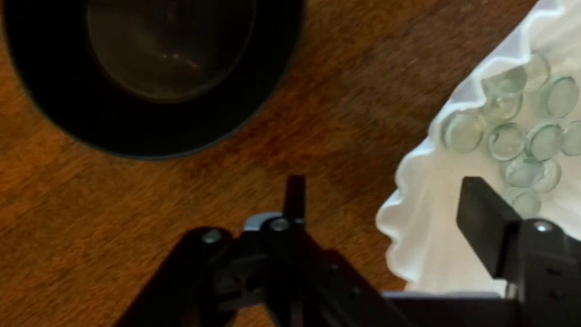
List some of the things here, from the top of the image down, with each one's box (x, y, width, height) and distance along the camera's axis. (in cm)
1. clear glass bead: [524, 53, 26, 39]; 19.7 cm
2. clear glass bead: [482, 66, 45, 32]; 19.6 cm
3. clear glass bead: [538, 76, 42, 42]; 20.3 cm
4. clear glass bead: [480, 93, 43, 29]; 20.0 cm
5. clear glass bead: [441, 111, 43, 43]; 19.9 cm
6. clear glass bead: [486, 122, 39, 39]; 20.5 cm
7. clear glass bead: [525, 123, 39, 38]; 20.9 cm
8. clear glass bead: [501, 155, 44, 33]; 21.2 cm
9. clear glass bead: [531, 160, 31, 34]; 21.8 cm

